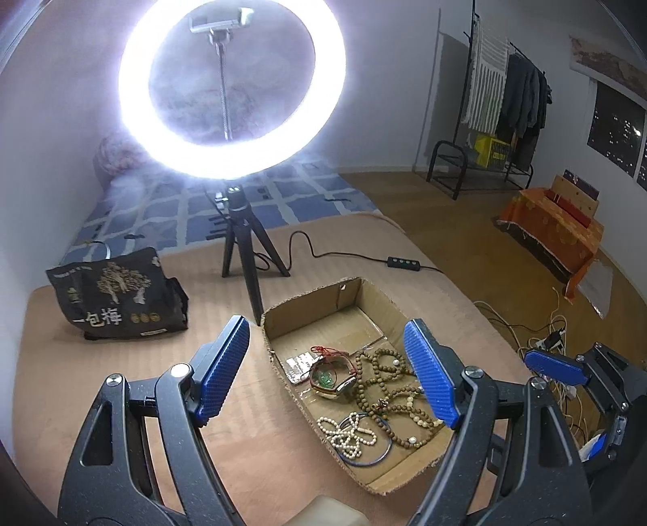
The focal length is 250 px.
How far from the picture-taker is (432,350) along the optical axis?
86 mm

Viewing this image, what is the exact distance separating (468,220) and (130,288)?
1646 millimetres

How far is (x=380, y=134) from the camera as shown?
5.528ft

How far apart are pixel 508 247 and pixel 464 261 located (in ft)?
1.506

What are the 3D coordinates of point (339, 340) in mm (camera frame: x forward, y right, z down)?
(341, 21, 120)

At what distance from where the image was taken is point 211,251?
1.581 feet

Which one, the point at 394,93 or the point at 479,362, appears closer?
the point at 479,362

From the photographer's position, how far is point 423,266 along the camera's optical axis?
495 millimetres

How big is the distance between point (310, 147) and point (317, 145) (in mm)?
52

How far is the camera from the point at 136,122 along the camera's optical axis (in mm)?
190

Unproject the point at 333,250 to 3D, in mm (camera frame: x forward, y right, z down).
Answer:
(516, 19, -10)

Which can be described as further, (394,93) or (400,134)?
(400,134)

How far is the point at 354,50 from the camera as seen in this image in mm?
1194

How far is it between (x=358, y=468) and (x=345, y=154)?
1.781m

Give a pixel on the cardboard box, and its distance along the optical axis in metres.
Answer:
(307, 295), 0.334 metres

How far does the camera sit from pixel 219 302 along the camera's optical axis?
388 millimetres

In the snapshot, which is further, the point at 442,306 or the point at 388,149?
the point at 388,149

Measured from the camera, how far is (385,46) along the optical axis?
1.220m

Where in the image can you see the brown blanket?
[121, 363]
